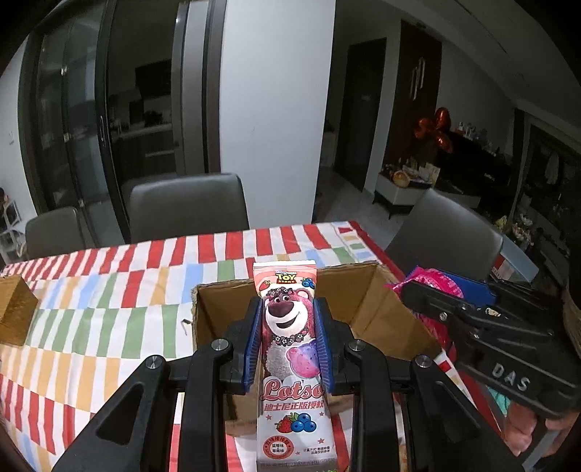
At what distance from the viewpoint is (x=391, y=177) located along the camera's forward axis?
2076mm

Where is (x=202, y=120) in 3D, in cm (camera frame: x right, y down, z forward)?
(-47.8, -71.4, 104.9)

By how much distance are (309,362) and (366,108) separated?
3073mm

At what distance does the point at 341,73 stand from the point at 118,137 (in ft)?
11.19

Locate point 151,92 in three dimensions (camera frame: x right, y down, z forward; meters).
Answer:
(-1.997, -2.263, 2.220)

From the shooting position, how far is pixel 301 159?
127.4 cm

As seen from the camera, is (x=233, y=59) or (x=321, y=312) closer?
(x=321, y=312)

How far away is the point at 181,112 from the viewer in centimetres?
110.0

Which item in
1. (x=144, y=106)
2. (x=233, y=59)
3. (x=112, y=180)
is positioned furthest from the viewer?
(x=144, y=106)

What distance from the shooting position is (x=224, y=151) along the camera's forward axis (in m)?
1.13

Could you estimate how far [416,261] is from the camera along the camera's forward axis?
2.368 ft

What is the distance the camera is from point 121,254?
18.25 inches

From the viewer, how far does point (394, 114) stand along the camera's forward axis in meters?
1.88

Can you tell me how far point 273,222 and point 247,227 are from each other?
2.708 ft

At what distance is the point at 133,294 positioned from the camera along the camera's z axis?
0.38 meters

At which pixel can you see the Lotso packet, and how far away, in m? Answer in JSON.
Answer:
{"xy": [291, 349], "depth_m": 0.104}

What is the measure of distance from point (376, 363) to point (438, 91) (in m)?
3.03

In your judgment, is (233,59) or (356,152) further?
(356,152)
